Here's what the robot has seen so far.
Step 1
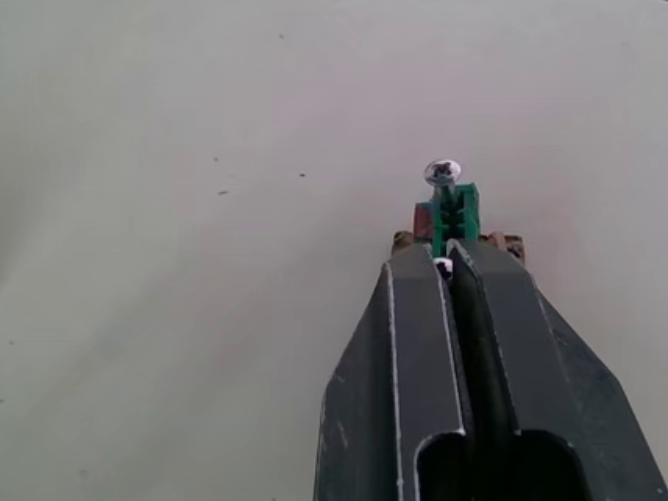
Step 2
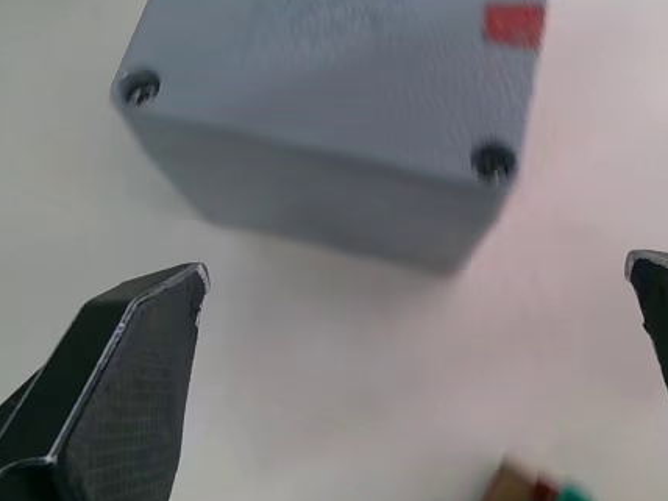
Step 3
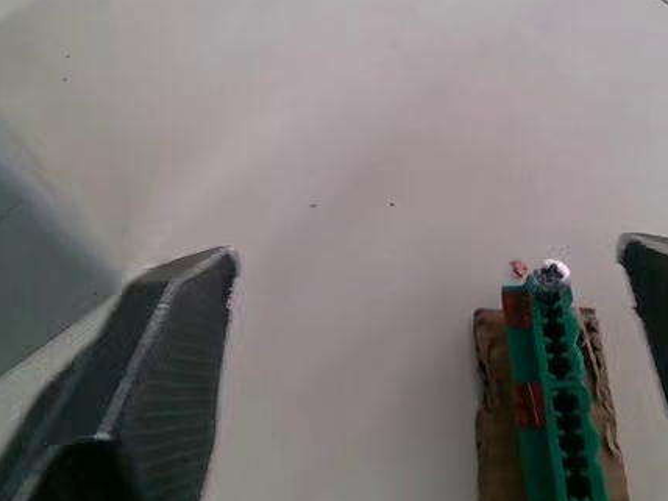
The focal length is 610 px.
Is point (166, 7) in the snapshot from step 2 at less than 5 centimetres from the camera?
no
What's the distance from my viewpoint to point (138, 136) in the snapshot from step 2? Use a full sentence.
The camera sees point (138, 136) in the snapshot from step 2 at a depth of 11.5 centimetres.
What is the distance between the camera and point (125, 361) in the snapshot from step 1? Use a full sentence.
Point (125, 361) in the snapshot from step 1 sits 12.5 centimetres from the camera.
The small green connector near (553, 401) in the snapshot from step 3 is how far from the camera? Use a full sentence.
Looking through the camera, the small green connector near (553, 401) in the snapshot from step 3 is about 10.7 centimetres away.
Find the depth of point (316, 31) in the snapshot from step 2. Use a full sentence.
Relative to the camera, point (316, 31) in the snapshot from step 2 sits at a depth of 10.9 centimetres.
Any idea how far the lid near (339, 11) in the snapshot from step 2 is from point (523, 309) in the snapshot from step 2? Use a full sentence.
distance from the lid near (339, 11) in the snapshot from step 2 to point (523, 309) in the snapshot from step 2 is roughly 8.1 centimetres
